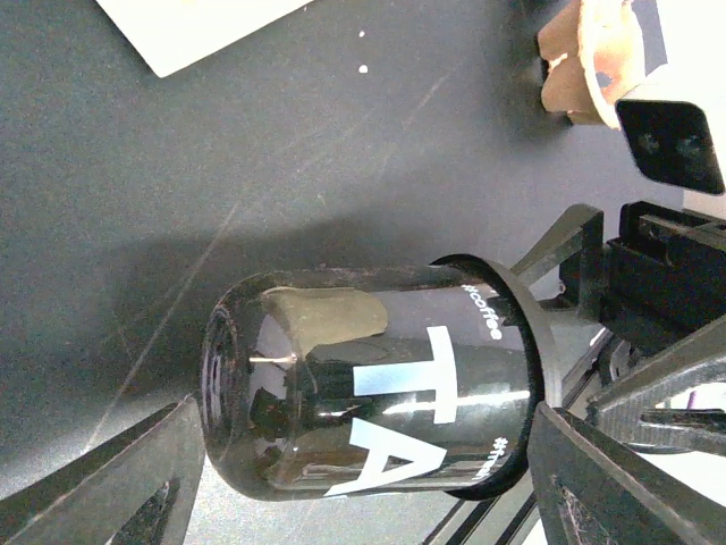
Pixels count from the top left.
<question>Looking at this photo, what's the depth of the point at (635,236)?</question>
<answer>About 8.7 in.</answer>
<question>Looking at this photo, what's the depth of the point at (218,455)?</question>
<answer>About 4.5 in.</answer>
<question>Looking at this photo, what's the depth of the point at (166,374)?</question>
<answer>About 5.8 in.</answer>
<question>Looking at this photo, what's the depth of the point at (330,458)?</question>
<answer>About 4.3 in.</answer>
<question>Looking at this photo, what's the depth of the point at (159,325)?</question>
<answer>About 5.8 in.</answer>
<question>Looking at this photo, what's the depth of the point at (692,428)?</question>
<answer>About 6.0 in.</answer>
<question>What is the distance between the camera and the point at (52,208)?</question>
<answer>About 5.1 in.</answer>
